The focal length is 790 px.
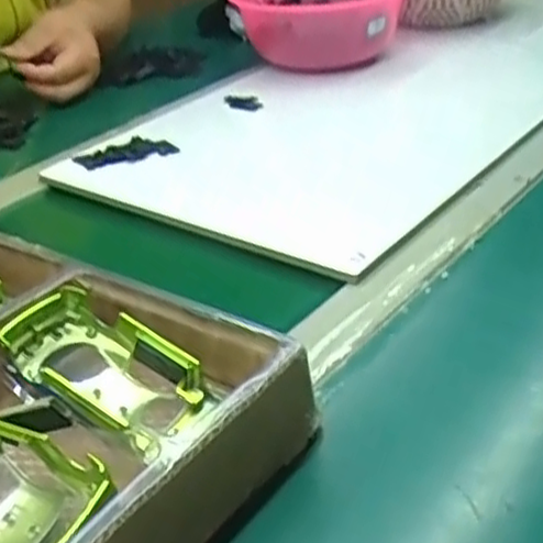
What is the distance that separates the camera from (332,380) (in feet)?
1.358

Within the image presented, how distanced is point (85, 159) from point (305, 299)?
0.256 m

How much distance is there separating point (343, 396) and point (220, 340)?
71mm

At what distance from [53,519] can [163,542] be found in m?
0.058

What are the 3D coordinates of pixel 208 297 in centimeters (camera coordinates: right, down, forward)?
(-4.5, 1.9, 56.6)

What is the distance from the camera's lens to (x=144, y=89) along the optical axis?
2.848 ft

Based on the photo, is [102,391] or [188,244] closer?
[102,391]

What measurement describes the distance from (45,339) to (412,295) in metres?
0.214

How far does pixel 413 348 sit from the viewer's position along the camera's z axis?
1.483ft

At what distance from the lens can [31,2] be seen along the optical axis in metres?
0.939

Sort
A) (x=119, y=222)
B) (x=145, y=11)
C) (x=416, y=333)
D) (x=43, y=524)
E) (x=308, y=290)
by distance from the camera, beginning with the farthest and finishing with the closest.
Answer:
1. (x=145, y=11)
2. (x=119, y=222)
3. (x=308, y=290)
4. (x=416, y=333)
5. (x=43, y=524)

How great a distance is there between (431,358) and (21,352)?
0.228 m

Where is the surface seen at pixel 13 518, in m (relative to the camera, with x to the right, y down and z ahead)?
(-0.112, 0.107, 0.340)

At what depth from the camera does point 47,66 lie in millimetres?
794

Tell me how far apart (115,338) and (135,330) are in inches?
0.87

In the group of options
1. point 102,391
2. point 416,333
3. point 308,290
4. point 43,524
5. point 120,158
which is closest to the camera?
point 43,524

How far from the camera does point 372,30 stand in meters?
0.791

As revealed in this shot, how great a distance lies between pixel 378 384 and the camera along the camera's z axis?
0.423 metres

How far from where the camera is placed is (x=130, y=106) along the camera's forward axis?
85.6 centimetres

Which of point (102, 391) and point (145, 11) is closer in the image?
point (102, 391)

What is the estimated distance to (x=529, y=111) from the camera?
2.992 feet

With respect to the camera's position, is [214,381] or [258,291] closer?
[214,381]

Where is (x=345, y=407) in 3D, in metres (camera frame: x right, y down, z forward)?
(0.038, 0.070, 0.401)
